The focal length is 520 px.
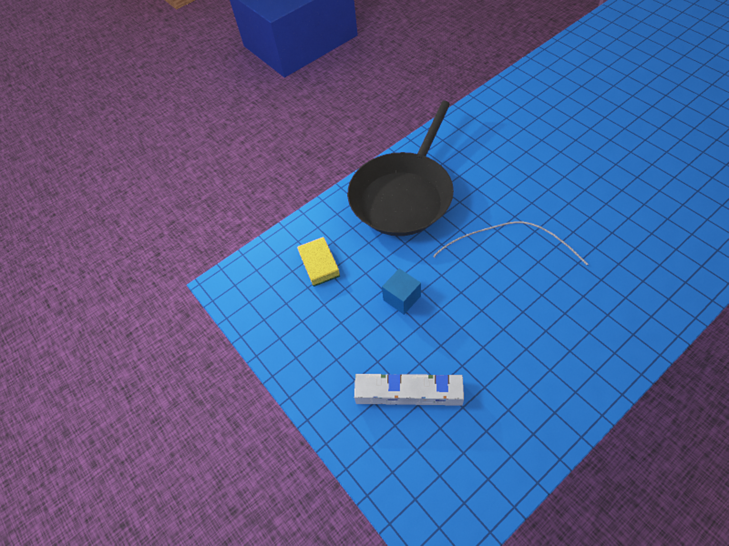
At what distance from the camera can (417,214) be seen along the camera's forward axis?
118.8 cm

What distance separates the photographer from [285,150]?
8.070 ft

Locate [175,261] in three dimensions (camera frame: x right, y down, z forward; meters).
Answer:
(-0.785, -0.047, 2.161)

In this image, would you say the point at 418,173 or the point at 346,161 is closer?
the point at 418,173

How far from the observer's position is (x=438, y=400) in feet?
3.054

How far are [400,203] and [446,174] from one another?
0.125 metres

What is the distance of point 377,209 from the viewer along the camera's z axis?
1.205 meters

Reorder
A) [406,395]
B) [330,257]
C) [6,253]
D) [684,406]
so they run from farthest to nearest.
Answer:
[6,253]
[684,406]
[330,257]
[406,395]

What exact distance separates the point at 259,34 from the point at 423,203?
1.935 metres

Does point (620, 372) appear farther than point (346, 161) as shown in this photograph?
No

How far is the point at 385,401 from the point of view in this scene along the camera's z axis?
0.948 metres

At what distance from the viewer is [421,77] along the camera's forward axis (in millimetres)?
2662

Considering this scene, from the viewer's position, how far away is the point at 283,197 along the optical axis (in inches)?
90.69

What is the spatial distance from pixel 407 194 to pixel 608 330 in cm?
52.1

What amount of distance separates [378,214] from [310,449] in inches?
35.39

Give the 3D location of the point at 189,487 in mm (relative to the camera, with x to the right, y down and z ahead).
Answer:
(-563, 688, 1670)

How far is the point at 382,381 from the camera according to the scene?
0.946 metres

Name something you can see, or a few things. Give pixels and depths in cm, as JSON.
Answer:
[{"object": "sponge", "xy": [318, 261], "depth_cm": 111.0}, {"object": "box", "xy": [409, 389], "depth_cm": 93.4}, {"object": "pan", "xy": [403, 188], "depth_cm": 123.3}]
